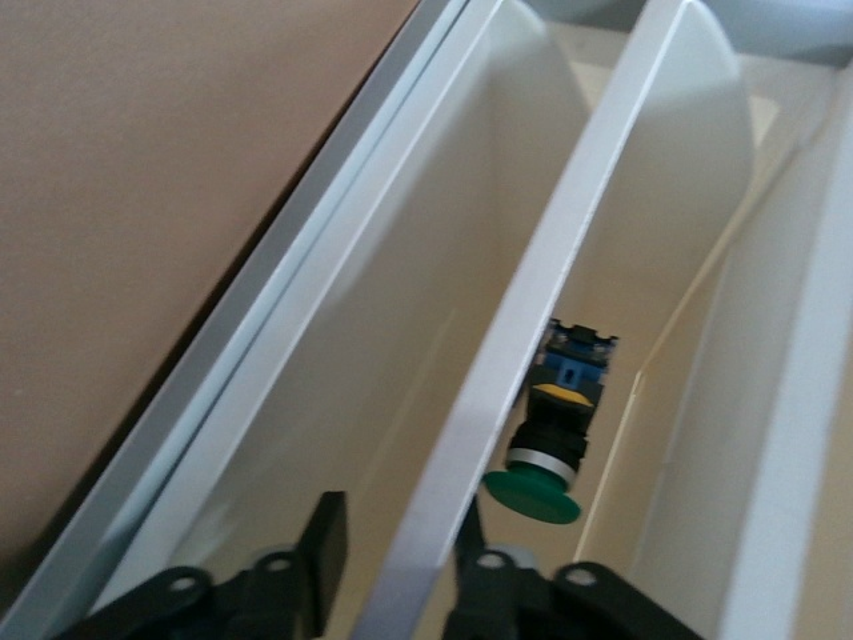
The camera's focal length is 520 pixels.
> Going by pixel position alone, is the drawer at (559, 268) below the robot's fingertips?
No.
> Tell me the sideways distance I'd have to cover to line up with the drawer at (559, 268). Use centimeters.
Roughly 4.5 centimeters to the right for the drawer at (559, 268).
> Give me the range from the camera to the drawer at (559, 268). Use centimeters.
Maybe 14.1 centimeters.
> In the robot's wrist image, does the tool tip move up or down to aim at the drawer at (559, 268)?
Shift up, then it points at the drawer at (559, 268).
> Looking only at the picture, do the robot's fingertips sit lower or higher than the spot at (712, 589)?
In the picture, the robot's fingertips appear higher than the spot at (712, 589).
